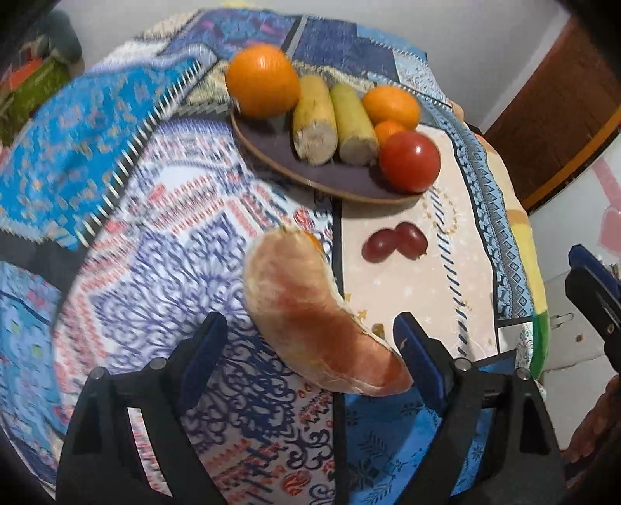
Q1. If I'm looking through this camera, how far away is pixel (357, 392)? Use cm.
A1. 10.0cm.

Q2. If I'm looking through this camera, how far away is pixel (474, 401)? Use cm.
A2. 4.8cm.

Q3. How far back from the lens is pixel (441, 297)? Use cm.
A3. 16.1cm.

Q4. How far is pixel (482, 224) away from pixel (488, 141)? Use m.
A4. 2.095m.

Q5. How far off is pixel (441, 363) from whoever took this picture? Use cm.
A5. 6.9cm.

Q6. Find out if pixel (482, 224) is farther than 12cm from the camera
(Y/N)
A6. Y.

